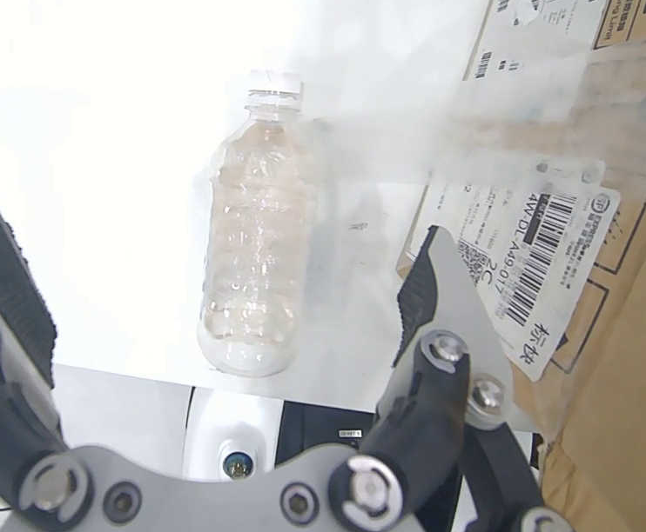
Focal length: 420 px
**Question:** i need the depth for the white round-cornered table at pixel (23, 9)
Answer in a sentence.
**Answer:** That's 20.5 cm.

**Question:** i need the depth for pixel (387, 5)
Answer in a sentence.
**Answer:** That's 24.9 cm.

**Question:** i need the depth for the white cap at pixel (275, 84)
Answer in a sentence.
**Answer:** That's 25.4 cm.

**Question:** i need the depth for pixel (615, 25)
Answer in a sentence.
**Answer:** That's 16.5 cm.

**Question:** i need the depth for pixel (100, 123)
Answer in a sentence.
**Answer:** That's 24.2 cm.

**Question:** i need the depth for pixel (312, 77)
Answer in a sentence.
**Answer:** That's 25.7 cm.

